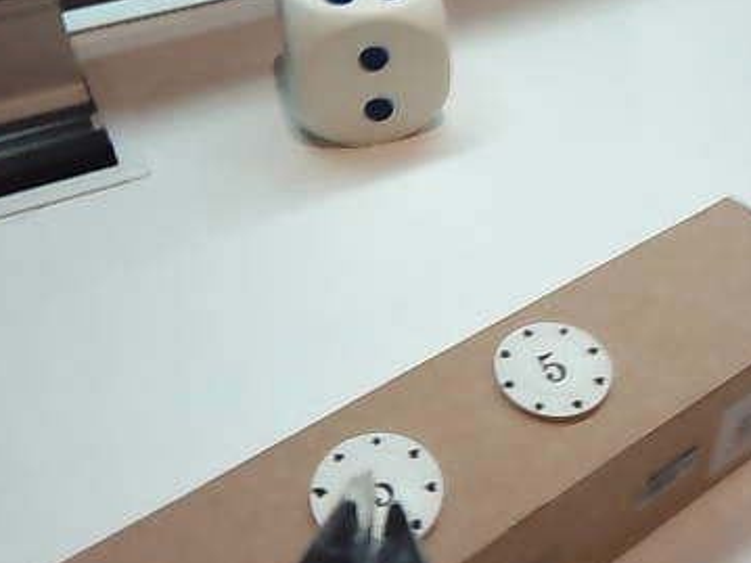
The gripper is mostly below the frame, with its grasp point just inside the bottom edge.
depth of the box located at (722,321)
Use a full sentence.
=> Measured from the camera, the box located at (722,321) is 332 mm away.
Within 51 mm, is the end effector aimed at the large die located at (360,3)? (Y/N)
=> N
Lateral offset direction of the box located at (722,321) relative to the TCP: left or right? Use a full sentence.
=> To grasp the box located at (722,321), the jaws have to slide right.
How much more forward travel do the fingers need to be level with the large die located at (360,3)? Use a full sentence.
=> The fingertips would draw even with the large die located at (360,3) after a forward move of 384 mm.
